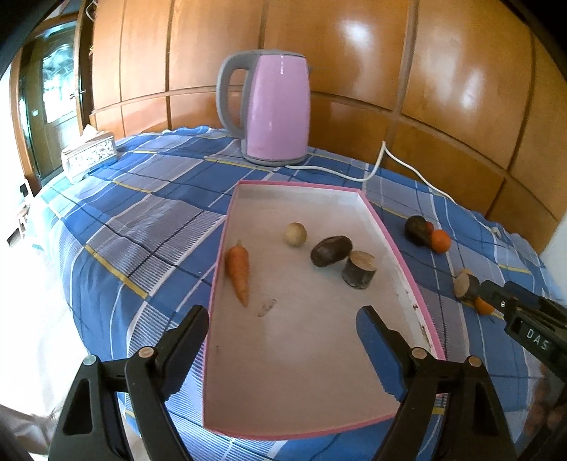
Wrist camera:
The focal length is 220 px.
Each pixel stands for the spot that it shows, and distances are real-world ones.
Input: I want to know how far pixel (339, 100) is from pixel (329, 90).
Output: Approx. 3.6 cm
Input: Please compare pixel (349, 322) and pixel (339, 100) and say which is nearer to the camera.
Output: Pixel (349, 322)
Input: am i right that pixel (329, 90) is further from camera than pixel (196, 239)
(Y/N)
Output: Y
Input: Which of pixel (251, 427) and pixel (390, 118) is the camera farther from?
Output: Pixel (390, 118)
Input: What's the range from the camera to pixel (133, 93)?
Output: Approx. 61.5 cm
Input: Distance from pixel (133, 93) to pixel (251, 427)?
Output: Approx. 114.7 cm
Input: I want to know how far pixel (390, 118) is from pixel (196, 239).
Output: Approx. 52.8 cm
